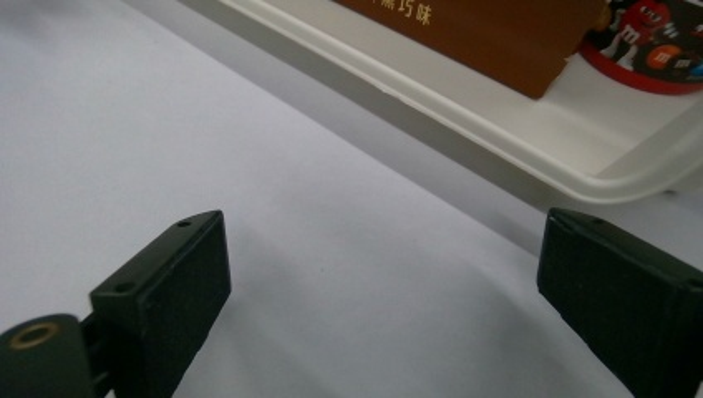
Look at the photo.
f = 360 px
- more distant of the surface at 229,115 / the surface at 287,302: The surface at 229,115
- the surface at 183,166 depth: 0.127 meters
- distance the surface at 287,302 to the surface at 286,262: 0.012 meters
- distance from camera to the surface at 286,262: 0.112 meters
